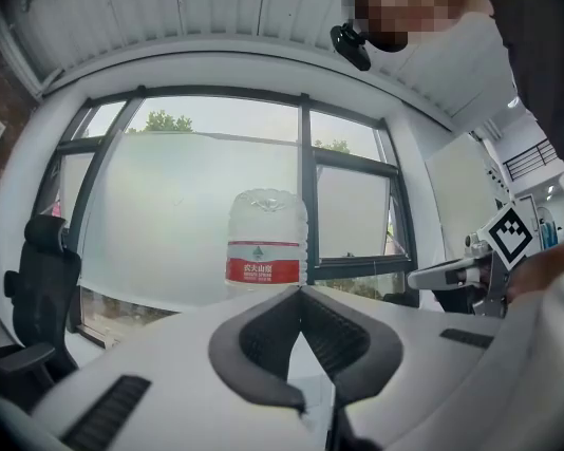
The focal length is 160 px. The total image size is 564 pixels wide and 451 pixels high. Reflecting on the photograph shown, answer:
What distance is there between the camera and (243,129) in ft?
3.66

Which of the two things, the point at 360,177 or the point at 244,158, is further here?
the point at 360,177

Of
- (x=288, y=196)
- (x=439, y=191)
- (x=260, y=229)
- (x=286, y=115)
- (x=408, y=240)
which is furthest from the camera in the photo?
(x=286, y=115)

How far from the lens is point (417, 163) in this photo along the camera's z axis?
98.6cm

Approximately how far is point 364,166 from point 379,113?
0.78 metres

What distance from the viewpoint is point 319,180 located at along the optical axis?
1.12 meters

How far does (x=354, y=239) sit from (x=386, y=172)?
26.48 inches

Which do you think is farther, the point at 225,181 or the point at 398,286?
the point at 398,286

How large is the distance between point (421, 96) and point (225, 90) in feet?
7.09

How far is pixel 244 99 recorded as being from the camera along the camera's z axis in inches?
46.39

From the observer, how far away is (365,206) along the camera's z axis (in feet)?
3.91

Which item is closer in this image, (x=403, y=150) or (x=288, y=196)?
(x=288, y=196)

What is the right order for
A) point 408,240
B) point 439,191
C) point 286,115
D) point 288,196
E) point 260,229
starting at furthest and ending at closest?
point 286,115 > point 408,240 > point 439,191 > point 288,196 > point 260,229

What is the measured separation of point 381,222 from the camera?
48.26 inches

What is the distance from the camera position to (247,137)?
3.571 ft

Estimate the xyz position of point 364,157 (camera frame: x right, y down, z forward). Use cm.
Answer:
(69.1, -56.3, 115.0)

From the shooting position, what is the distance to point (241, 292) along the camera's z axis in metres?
0.37

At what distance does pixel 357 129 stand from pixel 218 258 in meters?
1.69

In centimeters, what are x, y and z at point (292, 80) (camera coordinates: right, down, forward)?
(5.9, -124.4, 105.4)

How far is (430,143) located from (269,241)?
70.47 inches

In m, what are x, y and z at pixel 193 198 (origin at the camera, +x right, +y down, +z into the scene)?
(-0.571, -0.168, 0.961)

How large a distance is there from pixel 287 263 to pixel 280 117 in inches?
50.90

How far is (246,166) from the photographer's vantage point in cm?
104.7
